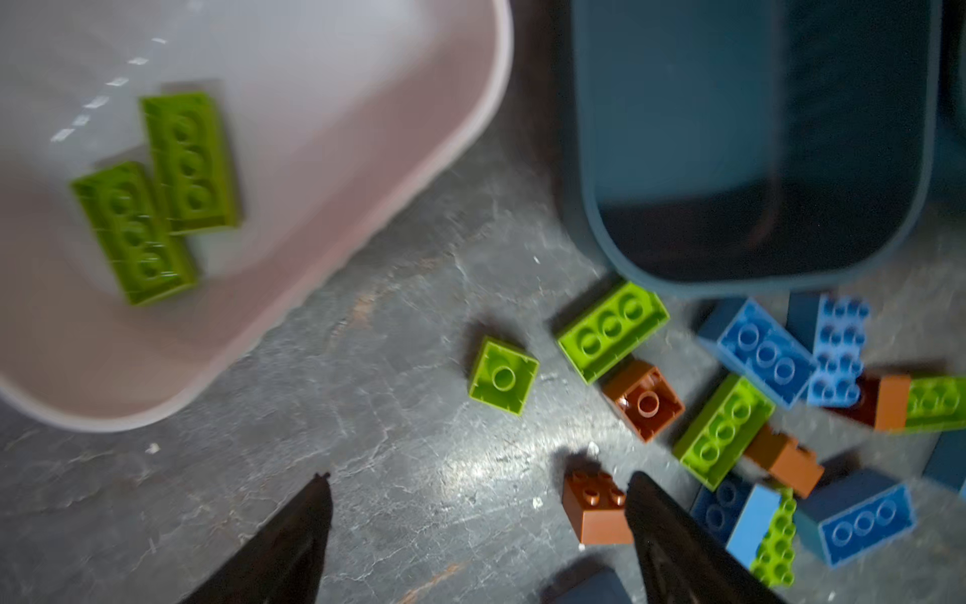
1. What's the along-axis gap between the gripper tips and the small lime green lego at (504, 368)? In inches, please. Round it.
The small lime green lego at (504, 368): 4 in.
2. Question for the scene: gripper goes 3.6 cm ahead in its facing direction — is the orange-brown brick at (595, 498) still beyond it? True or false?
true
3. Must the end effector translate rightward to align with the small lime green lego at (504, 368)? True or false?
true
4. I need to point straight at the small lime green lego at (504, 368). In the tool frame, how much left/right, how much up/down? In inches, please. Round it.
Shift 1 in right and 1 in down.
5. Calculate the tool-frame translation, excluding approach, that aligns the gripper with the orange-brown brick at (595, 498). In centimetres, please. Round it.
Shift 7 cm right and 10 cm down.
